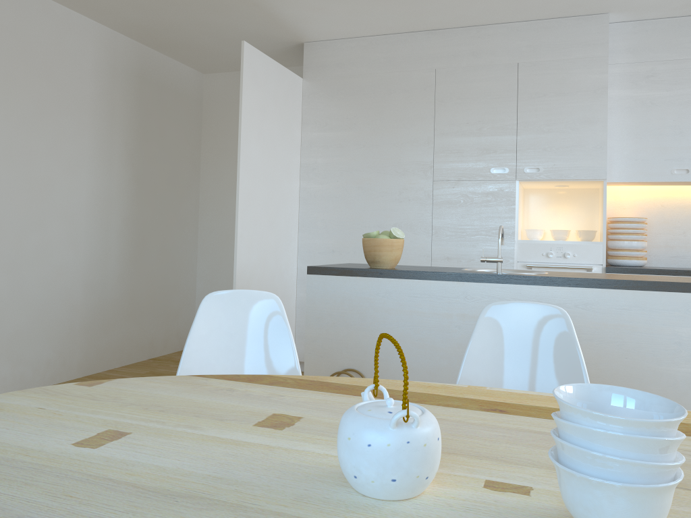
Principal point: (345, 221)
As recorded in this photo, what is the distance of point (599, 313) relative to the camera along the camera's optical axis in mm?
2413

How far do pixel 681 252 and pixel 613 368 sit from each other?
252 centimetres

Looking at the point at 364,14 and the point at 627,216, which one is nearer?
the point at 364,14

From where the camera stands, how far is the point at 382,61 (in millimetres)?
4671

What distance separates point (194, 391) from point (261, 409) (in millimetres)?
208

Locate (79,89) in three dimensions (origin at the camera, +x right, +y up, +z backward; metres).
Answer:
(-1.97, 0.98, -4.42)

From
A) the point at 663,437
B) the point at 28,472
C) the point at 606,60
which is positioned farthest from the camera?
the point at 606,60

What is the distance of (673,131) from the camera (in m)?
4.14

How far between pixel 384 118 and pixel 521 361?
10.1ft

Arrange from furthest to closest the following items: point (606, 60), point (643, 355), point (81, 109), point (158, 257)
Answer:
point (158, 257) → point (81, 109) → point (606, 60) → point (643, 355)

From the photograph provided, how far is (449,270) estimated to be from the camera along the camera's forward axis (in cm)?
285

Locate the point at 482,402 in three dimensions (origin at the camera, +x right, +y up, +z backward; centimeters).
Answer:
(30, -40, -131)

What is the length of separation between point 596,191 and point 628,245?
0.53 meters

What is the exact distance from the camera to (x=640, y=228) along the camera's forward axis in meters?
4.32

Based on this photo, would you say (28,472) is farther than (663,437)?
Yes

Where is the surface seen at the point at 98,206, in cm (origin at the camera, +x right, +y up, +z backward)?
(-191, 11, -462)

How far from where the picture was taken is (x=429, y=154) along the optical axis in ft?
14.8

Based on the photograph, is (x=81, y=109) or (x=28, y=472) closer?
(x=28, y=472)

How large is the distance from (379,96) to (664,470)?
419cm

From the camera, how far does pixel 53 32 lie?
4.20m

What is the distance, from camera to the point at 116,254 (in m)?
4.81

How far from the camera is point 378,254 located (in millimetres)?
2821

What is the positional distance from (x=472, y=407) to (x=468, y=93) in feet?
11.5
